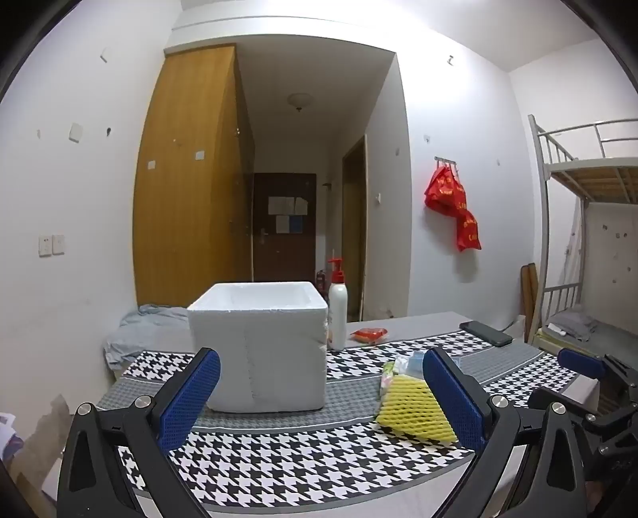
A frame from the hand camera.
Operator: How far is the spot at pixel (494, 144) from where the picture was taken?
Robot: 1.51 m
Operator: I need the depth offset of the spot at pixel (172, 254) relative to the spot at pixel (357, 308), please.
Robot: -1.71 m
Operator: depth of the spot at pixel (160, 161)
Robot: 1.22 m
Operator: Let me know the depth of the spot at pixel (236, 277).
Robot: 2.42 m
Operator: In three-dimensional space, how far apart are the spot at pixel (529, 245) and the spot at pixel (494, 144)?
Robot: 1.02 m
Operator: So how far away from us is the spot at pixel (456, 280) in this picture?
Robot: 1.61 m
